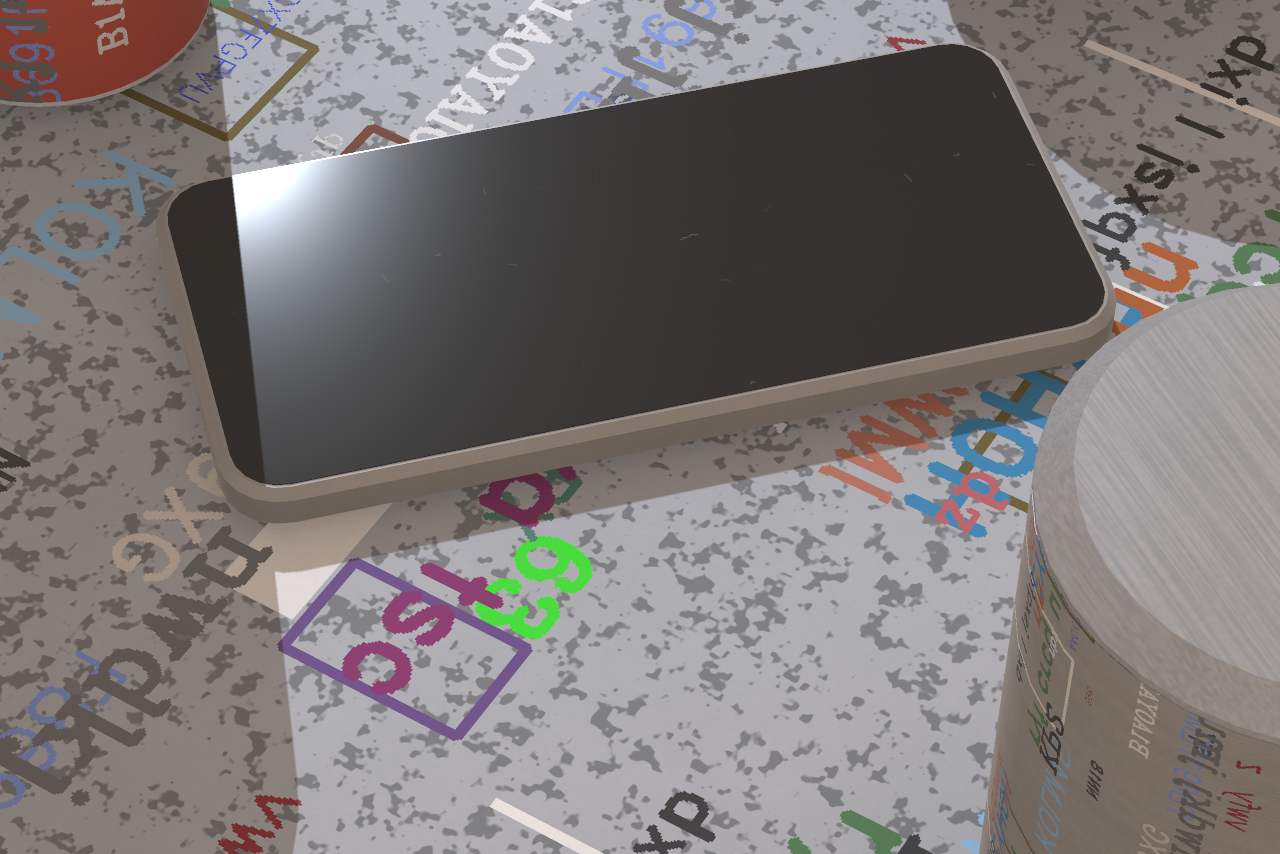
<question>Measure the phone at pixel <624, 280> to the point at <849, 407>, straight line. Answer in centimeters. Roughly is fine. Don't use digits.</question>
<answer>Four centimetres</answer>
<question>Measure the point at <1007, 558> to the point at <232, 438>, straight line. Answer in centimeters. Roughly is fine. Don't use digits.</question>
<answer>Twelve centimetres</answer>
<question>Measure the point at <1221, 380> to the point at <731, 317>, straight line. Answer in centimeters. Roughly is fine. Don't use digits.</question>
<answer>Seventeen centimetres</answer>
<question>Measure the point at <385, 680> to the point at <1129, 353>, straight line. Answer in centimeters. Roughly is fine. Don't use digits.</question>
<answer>Sixteen centimetres</answer>
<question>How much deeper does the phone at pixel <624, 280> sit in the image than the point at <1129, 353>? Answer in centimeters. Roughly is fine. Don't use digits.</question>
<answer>Sixteen centimetres</answer>
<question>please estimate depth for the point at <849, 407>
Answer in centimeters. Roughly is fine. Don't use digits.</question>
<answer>Fifty-six centimetres</answer>
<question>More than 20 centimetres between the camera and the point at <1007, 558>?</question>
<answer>Yep</answer>
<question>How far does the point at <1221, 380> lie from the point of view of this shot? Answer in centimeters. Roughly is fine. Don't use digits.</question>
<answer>Forty-one centimetres</answer>
